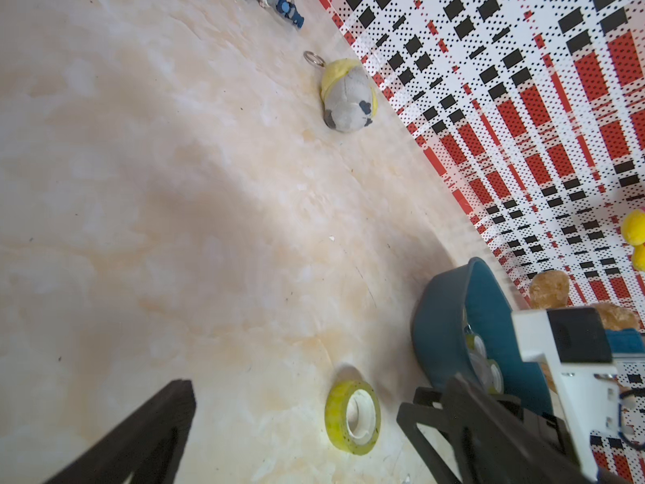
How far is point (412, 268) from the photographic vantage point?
0.371m

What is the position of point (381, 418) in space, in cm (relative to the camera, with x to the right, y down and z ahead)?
(5.5, 15.3, 25.6)

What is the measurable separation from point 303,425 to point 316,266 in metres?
0.117

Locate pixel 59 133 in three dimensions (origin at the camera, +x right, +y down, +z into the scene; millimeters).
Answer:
(-148, -57, 149)

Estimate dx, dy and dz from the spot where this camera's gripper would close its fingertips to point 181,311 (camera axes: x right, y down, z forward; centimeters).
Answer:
(-8.5, -0.9, 7.0)

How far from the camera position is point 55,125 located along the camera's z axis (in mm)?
148

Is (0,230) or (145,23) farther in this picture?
(145,23)

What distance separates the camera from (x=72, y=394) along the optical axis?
0.412ft

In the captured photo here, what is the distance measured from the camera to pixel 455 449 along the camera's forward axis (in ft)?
0.297

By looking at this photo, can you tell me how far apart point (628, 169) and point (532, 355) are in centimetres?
51.4

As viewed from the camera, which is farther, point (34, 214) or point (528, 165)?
point (528, 165)

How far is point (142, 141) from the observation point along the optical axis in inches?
7.00

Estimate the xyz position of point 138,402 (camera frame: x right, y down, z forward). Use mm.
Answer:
(-97, 79, 141)

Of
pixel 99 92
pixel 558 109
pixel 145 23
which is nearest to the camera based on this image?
pixel 99 92

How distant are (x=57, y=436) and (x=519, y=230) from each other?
2.519 ft

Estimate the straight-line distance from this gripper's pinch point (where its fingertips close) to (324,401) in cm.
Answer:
14.2

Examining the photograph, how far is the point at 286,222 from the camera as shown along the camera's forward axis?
9.58 inches

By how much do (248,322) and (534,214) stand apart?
25.51 inches

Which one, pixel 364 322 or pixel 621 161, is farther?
pixel 621 161

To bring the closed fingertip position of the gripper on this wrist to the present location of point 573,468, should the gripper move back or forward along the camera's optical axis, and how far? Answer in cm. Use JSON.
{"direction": "back", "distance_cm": 3.5}

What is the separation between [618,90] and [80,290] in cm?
66.1

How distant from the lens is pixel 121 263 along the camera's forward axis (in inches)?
5.98

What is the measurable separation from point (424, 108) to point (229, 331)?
1.668 feet

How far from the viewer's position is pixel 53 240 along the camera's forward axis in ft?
0.443

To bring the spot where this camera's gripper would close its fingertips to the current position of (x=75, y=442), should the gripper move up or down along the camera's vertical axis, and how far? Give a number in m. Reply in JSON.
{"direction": "down", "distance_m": 0.036}

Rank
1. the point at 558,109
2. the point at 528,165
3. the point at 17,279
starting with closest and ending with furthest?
the point at 17,279 < the point at 558,109 < the point at 528,165

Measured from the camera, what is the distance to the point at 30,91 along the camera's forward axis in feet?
0.475
